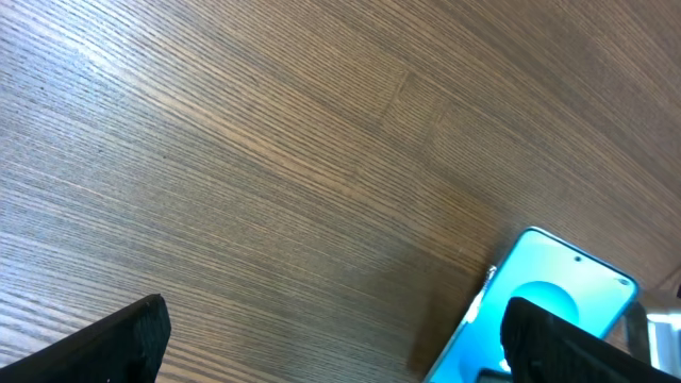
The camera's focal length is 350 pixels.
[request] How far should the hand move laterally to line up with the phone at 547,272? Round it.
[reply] From here, 13 centimeters to the right.
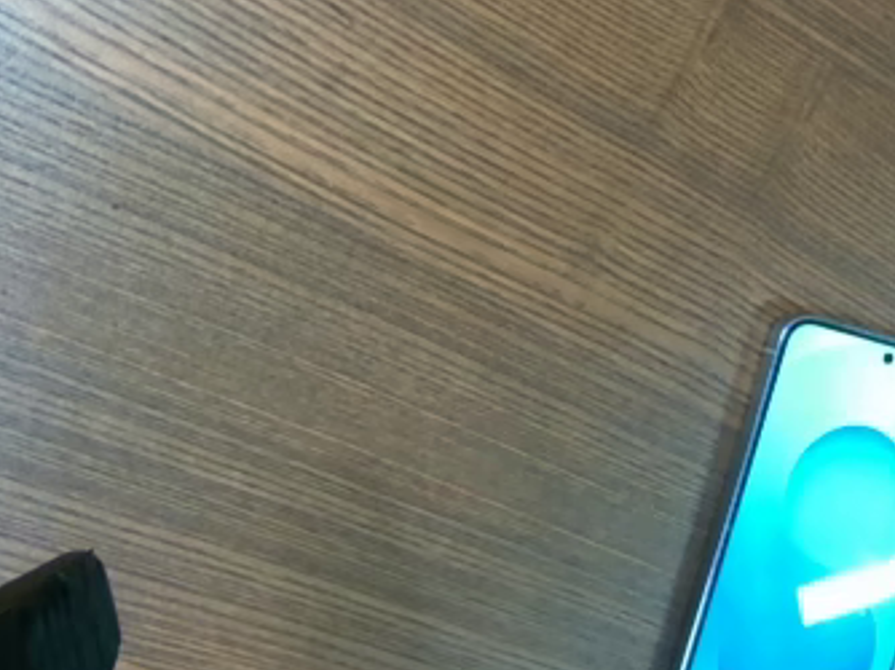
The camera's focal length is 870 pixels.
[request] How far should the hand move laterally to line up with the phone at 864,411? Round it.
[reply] From here, 9 centimeters to the right.
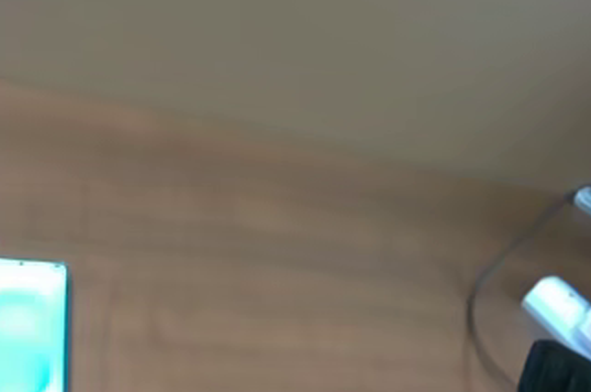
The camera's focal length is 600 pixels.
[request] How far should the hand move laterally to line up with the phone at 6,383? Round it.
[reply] From here, 14 centimeters to the left.
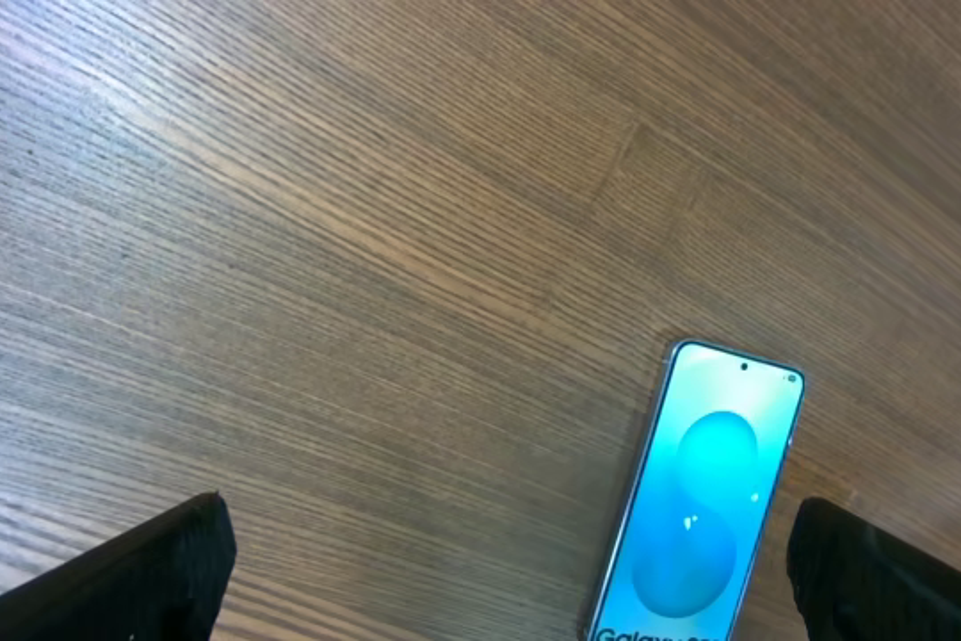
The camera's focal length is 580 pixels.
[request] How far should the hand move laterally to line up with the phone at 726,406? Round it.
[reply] From here, 9 centimeters to the right.
